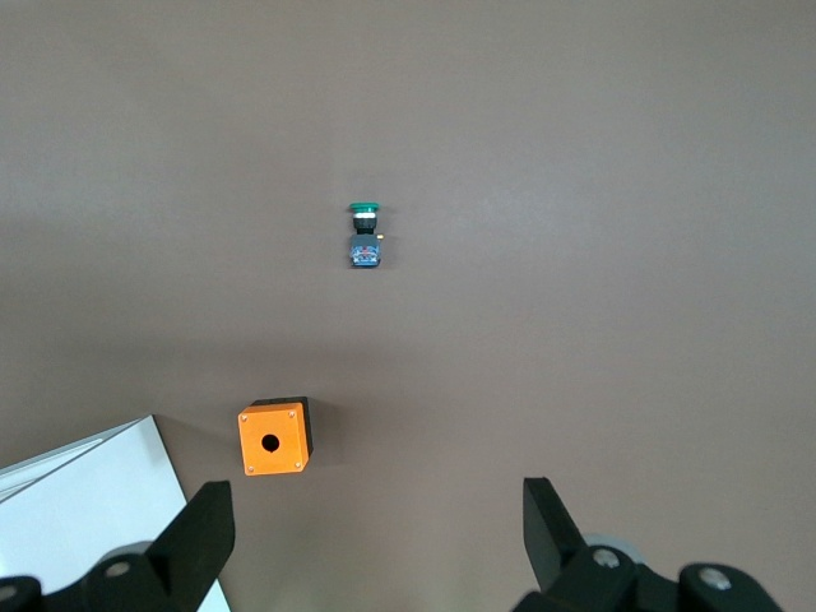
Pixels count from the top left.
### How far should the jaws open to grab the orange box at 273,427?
I'd say 8.6 centimetres.

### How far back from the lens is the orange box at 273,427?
Maybe 59.8 centimetres.

